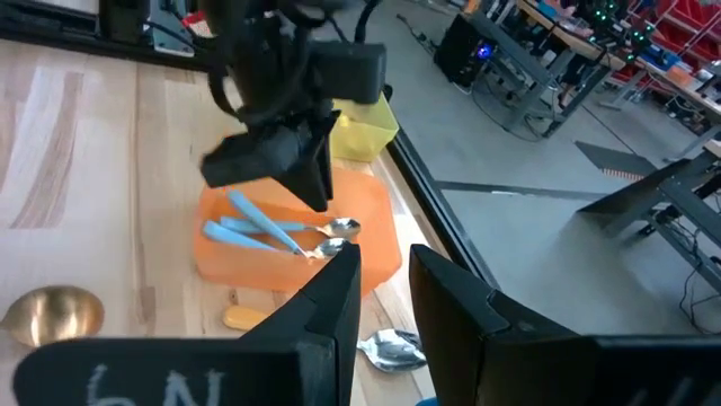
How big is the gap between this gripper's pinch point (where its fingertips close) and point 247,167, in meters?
0.133

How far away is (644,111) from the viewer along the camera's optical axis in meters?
5.639

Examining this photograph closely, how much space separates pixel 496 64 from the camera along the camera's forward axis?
3.602m

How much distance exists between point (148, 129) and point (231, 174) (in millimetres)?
275

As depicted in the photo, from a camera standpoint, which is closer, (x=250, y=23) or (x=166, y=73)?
(x=250, y=23)

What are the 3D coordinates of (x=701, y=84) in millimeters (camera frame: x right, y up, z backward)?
(4263, 1444, -4512)

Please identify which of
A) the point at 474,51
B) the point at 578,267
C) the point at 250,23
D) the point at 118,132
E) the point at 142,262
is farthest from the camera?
the point at 474,51

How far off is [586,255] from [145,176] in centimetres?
258.0

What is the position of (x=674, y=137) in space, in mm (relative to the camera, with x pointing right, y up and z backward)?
(4483, 898, -5142)

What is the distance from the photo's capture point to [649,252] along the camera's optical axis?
265.7cm

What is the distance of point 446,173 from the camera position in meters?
2.328

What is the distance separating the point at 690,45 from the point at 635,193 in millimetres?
4122

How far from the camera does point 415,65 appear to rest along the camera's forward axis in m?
3.430

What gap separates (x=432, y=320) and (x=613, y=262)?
2855mm

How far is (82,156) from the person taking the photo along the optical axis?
364 mm

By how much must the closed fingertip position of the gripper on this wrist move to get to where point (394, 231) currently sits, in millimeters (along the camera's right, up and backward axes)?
(26, -13, -264)

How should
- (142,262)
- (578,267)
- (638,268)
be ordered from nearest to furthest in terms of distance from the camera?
(142,262) → (578,267) → (638,268)

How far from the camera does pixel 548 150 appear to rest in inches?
128.48

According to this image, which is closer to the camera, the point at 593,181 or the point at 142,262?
the point at 142,262

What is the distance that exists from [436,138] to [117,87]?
233.3 centimetres

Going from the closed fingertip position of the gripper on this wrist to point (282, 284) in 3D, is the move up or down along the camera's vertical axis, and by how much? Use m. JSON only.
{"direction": "down", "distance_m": 0.060}

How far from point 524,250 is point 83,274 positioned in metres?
2.154

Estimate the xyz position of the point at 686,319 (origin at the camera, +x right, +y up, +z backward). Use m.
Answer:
(2.025, -0.736, -2.237)

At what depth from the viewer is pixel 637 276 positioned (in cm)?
236.3

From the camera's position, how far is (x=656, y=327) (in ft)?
6.779

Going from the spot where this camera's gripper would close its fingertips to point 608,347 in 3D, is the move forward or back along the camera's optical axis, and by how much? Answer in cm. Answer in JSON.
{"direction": "back", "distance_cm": 7.4}

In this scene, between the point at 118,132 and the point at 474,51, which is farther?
the point at 474,51
